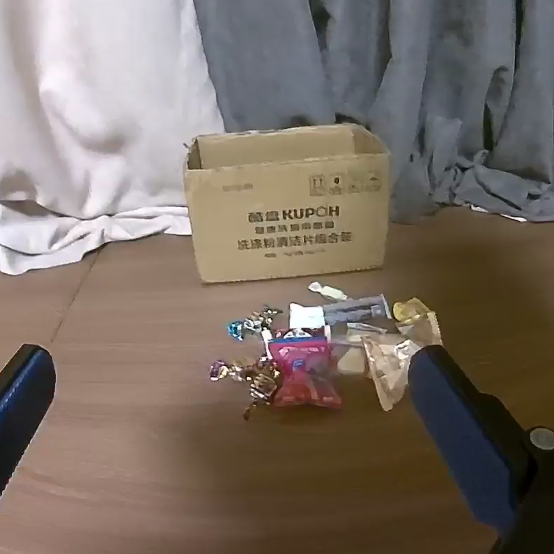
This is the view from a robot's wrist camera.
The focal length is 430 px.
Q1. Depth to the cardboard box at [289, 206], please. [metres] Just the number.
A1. 0.466

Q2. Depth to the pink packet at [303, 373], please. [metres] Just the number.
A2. 0.337

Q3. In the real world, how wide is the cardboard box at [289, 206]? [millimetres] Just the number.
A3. 227

